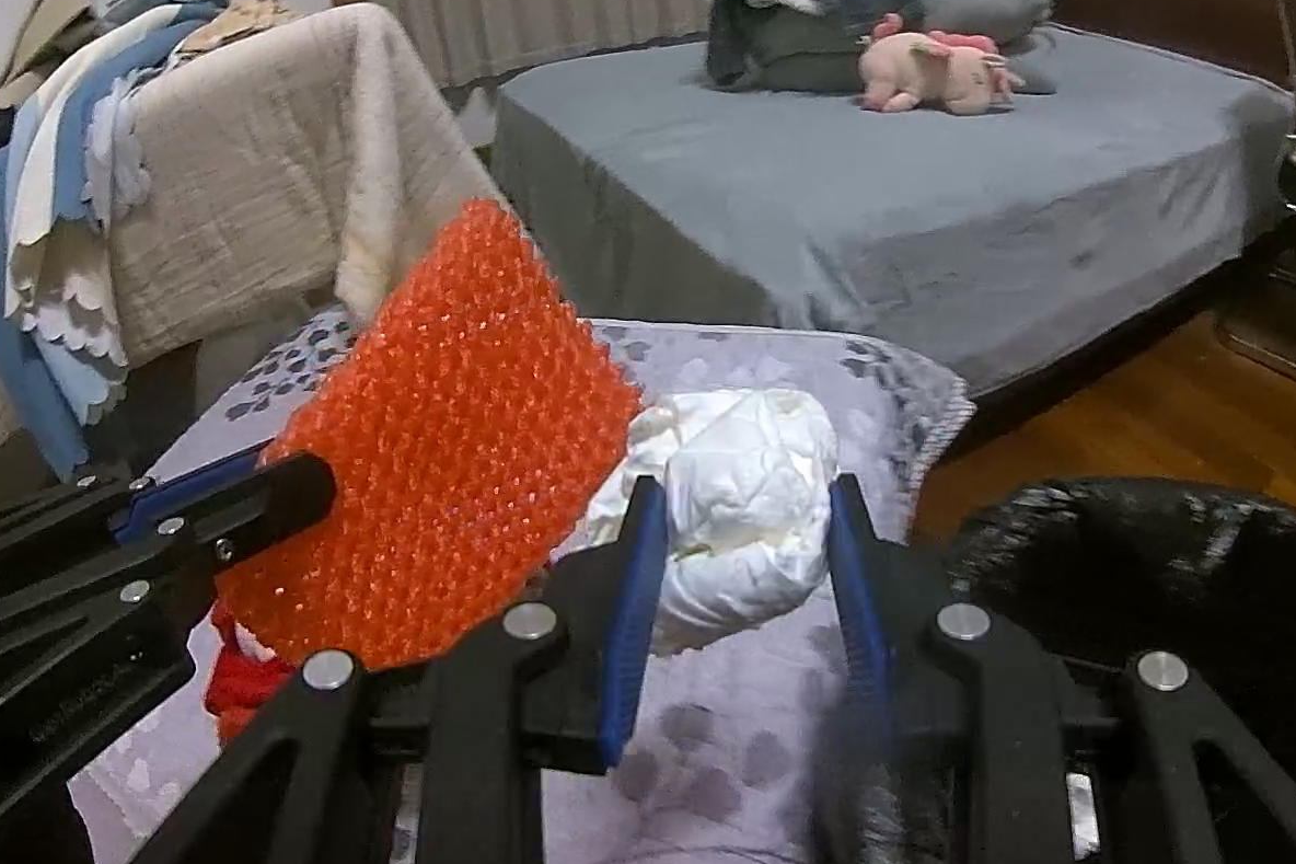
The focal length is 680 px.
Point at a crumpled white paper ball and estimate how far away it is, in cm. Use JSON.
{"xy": [743, 548], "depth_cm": 11.4}
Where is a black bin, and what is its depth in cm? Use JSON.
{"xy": [1247, 657], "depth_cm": 27.0}
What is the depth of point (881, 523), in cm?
35.5
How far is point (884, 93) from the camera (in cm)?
120.5
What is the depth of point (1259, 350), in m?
1.167
